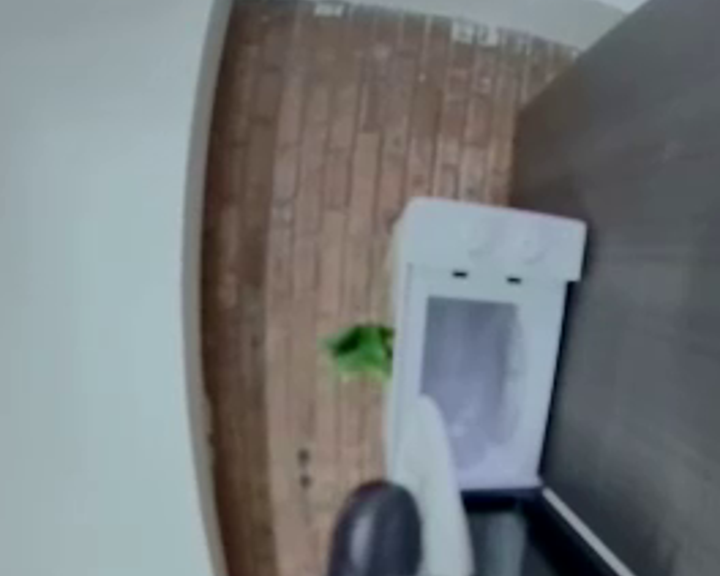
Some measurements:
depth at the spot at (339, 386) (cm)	93.4
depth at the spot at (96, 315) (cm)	81.3
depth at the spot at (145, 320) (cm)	81.0
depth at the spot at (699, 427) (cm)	27.1
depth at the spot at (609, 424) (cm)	41.2
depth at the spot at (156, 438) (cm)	82.2
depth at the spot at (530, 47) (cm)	88.0
